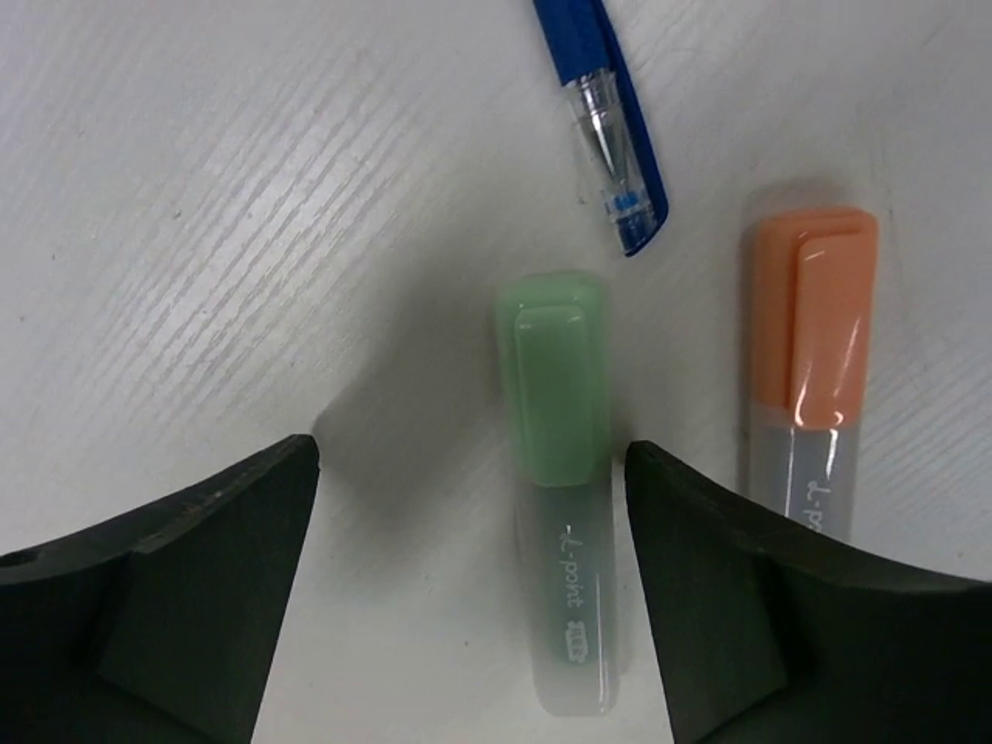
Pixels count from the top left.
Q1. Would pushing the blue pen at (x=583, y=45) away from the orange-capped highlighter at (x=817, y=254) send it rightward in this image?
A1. No

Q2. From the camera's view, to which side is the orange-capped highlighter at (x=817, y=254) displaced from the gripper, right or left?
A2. Right

